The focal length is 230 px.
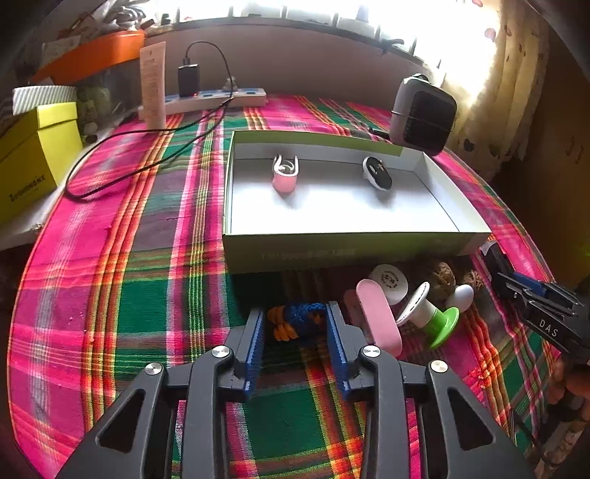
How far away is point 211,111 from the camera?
330 mm

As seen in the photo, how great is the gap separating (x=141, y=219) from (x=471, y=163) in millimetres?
974

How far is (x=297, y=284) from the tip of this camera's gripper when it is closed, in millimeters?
18

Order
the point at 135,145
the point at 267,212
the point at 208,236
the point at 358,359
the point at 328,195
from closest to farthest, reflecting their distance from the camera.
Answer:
the point at 358,359 → the point at 208,236 → the point at 267,212 → the point at 328,195 → the point at 135,145

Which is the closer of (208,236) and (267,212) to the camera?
(208,236)

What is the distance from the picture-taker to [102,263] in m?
0.126

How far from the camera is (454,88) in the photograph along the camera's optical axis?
474mm

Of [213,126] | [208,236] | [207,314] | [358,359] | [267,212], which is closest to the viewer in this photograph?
[358,359]

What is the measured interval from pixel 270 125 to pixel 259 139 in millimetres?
115

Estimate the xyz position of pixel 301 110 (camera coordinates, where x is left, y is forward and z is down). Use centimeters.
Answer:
(-1.1, 37.7, -26.7)

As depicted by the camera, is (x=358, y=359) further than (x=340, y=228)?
No

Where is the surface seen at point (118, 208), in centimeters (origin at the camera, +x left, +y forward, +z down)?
(16.3, 16.1, -3.9)

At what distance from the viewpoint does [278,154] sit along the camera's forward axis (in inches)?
8.87

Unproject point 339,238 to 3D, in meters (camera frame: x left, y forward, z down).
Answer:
(-0.025, 0.126, -0.006)

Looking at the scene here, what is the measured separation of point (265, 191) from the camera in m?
0.193

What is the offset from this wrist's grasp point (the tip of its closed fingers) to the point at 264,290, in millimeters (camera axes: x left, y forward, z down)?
(19, 7, -11)

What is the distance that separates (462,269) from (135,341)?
0.264m

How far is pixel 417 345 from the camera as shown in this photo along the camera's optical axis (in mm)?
124

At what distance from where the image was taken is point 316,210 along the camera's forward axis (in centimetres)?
18.7

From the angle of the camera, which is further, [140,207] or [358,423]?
[140,207]

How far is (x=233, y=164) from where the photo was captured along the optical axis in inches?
7.64

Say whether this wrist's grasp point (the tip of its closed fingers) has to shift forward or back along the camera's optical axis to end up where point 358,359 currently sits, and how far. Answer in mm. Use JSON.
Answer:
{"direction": "back", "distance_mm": 55}

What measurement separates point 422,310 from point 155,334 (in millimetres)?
154

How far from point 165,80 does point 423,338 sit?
0.696 metres

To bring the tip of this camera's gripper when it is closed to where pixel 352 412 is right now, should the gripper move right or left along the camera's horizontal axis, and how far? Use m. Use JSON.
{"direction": "right", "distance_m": 0.031}

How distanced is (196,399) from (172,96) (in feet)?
1.641

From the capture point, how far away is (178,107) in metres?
0.318
